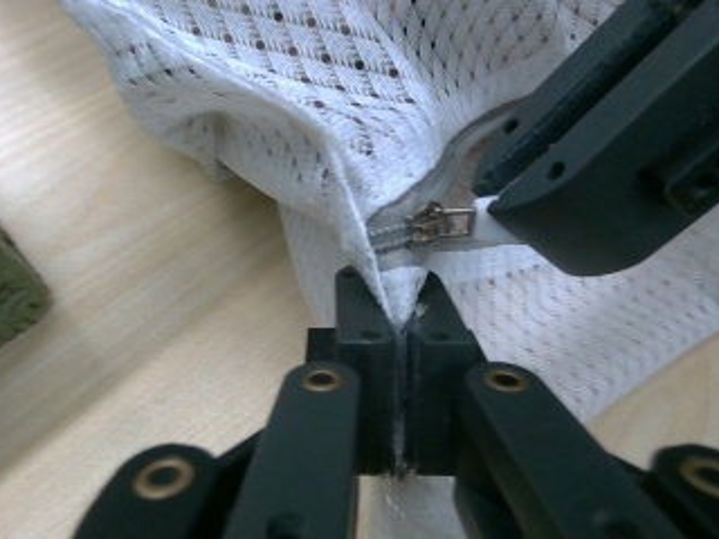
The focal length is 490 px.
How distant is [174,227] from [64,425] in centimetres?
7.4

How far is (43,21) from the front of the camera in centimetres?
23.2

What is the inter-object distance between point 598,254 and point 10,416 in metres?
0.158

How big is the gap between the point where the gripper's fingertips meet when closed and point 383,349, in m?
0.037

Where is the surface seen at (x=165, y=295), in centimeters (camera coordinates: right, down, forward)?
(-6.5, 0.9, 16.1)

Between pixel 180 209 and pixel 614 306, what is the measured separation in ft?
0.521

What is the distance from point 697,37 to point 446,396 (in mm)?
59

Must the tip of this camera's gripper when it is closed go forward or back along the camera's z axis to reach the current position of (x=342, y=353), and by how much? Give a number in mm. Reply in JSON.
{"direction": "back", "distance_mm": 36}

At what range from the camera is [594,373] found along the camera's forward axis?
158 mm

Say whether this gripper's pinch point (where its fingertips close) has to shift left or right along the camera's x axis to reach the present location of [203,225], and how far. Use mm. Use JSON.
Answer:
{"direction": "left", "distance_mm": 63}

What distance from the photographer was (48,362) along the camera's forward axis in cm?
14.6

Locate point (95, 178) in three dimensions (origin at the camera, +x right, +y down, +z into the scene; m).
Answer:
(-0.102, -0.035, 0.184)

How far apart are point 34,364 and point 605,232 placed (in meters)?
0.158

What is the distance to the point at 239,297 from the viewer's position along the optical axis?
16.3cm

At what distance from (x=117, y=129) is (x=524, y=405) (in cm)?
19.6

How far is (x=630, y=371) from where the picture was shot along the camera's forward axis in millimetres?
161

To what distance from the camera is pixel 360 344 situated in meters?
0.077

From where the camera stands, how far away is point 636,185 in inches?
2.64

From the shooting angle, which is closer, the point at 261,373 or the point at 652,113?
the point at 652,113

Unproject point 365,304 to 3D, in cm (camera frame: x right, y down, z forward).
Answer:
(0.1, 0.6, 9.0)

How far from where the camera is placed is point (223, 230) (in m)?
0.177

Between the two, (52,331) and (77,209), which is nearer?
(52,331)

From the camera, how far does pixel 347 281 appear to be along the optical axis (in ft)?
0.330

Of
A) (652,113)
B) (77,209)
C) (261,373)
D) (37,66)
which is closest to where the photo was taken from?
(652,113)

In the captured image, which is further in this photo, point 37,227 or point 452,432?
point 37,227

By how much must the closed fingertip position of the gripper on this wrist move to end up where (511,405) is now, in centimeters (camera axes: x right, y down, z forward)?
(1.4, 1.0, -5.0)

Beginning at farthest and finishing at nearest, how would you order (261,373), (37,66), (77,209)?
1. (37,66)
2. (77,209)
3. (261,373)
